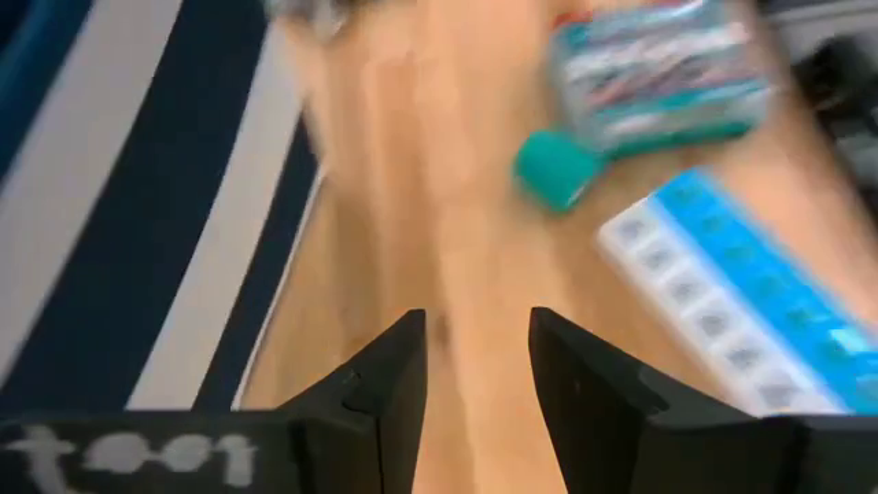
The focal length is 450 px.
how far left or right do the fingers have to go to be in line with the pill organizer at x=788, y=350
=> right by 208 millimetres
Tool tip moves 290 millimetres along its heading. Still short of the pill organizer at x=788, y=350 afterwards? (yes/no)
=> no
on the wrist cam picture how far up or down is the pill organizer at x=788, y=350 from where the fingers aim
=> down by 98 millimetres
